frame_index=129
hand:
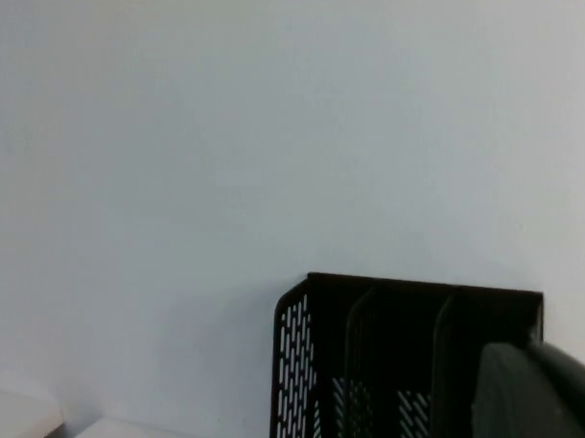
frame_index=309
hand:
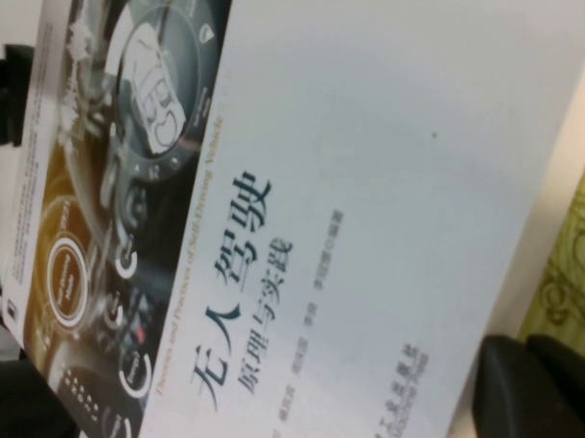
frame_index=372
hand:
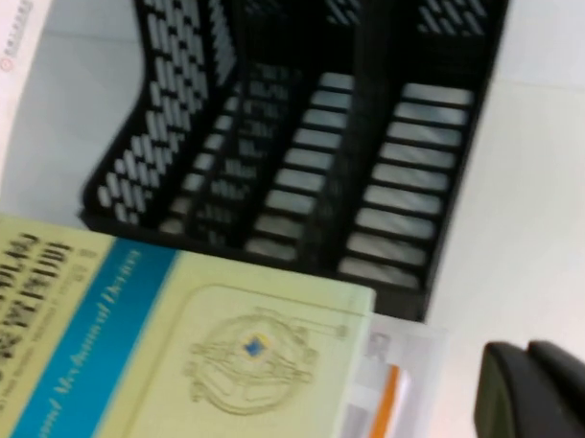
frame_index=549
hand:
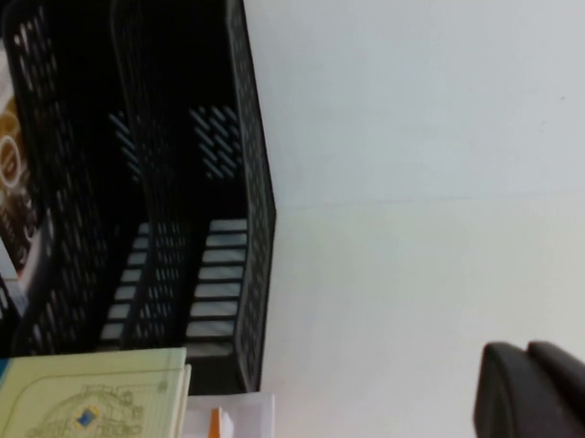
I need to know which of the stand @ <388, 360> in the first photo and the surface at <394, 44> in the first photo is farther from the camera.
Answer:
the stand @ <388, 360> in the first photo
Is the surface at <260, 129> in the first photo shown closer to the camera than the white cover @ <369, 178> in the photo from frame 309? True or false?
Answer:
false
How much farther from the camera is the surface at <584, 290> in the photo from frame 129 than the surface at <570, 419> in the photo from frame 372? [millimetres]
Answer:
456 mm
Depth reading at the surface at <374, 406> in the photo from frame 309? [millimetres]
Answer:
125 mm
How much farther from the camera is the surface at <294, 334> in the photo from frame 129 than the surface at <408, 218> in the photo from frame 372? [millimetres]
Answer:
138 mm
